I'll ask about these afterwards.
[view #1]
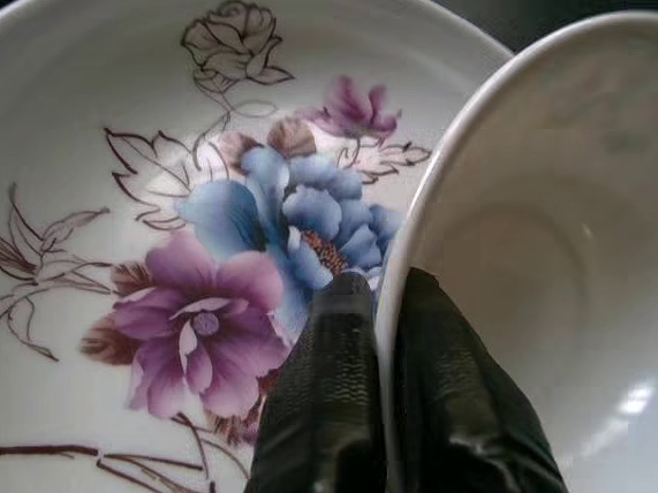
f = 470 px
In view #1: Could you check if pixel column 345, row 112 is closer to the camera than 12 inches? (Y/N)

Y.

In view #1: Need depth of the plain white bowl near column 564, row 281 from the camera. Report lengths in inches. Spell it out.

Five inches.

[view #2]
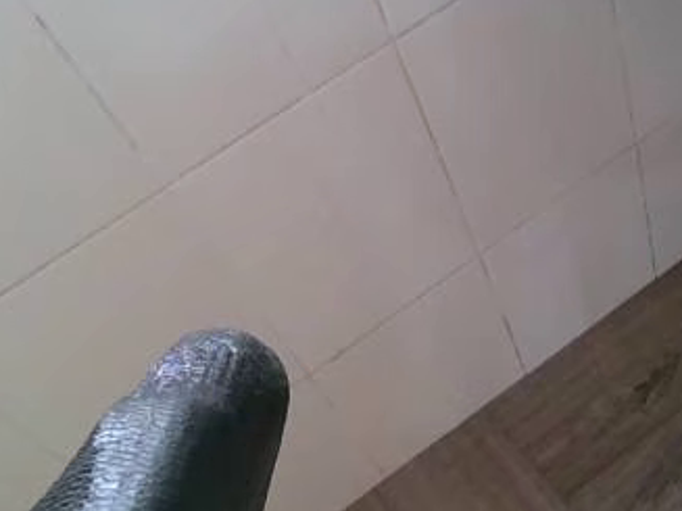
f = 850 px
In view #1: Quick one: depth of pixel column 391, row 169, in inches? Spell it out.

Six inches.

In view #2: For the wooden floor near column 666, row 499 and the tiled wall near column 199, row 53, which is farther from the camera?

The wooden floor.

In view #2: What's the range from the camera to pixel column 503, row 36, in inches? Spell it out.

Twenty-six inches.

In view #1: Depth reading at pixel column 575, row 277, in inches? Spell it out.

Five inches.

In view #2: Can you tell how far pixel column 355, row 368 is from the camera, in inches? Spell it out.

Thirty-one inches.

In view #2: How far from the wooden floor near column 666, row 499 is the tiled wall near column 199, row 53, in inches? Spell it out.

Twenty-three inches.

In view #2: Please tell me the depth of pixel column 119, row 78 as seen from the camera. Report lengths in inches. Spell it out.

Twenty-one inches.

